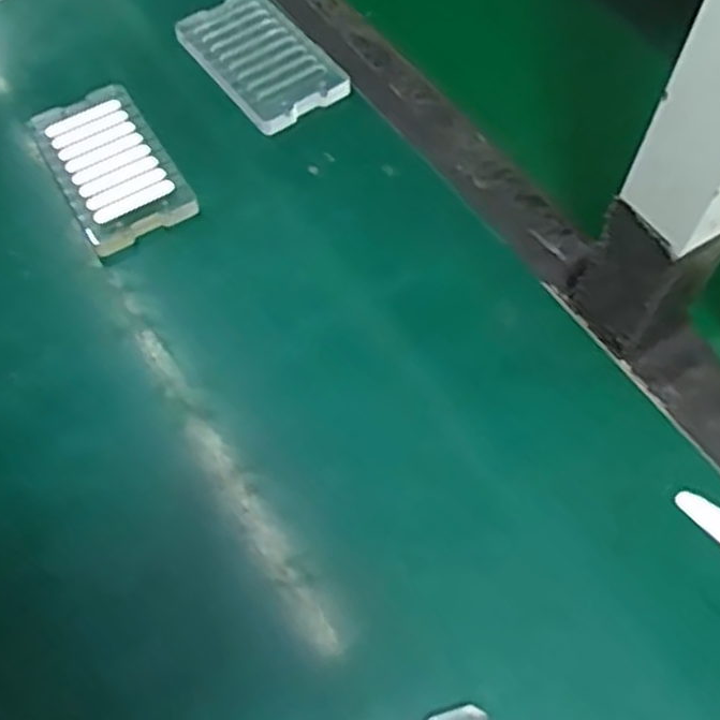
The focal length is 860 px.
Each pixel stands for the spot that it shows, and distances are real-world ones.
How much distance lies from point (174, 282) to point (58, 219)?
8.4 centimetres

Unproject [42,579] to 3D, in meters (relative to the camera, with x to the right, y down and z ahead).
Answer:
(-0.148, 0.103, 0.396)

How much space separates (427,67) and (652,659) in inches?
33.69

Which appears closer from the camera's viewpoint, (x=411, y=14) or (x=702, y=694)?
(x=702, y=694)

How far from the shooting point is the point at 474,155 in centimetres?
53.4

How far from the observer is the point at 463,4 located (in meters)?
1.03

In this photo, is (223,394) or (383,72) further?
(383,72)

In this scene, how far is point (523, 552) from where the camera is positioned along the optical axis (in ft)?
1.36

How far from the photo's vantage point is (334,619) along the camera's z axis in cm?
40.1

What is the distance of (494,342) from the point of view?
473mm

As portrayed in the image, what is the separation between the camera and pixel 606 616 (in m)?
0.40

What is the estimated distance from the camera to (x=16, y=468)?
1.399ft

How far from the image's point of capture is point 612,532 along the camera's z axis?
0.42 meters

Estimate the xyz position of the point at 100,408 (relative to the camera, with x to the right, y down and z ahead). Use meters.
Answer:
(-0.139, 0.026, 0.452)

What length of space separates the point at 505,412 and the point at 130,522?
0.20m

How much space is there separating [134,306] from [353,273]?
5.00 inches

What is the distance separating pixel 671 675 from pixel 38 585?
0.930 feet

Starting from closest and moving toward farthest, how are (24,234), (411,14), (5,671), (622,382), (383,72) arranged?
1. (5,671)
2. (622,382)
3. (24,234)
4. (383,72)
5. (411,14)

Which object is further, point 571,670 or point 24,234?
point 24,234

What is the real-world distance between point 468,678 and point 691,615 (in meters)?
0.10

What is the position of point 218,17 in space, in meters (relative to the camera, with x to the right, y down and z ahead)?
(-0.101, -0.245, 0.594)

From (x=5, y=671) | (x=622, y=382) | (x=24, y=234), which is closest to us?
(x=5, y=671)

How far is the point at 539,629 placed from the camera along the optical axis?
1.299 feet
